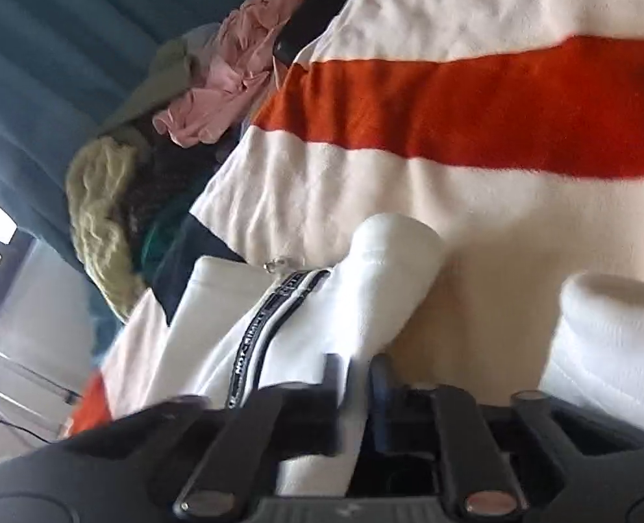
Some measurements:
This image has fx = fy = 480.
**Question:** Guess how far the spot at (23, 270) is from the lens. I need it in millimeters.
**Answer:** 1393 mm

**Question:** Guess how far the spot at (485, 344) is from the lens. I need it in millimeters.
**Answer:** 153 mm

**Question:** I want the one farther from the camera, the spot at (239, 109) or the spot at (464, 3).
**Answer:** The spot at (239, 109)

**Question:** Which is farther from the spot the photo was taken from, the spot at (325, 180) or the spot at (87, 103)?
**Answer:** The spot at (87, 103)

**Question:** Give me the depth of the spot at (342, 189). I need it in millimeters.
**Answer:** 297 mm

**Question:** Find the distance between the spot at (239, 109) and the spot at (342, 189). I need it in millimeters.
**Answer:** 846 mm

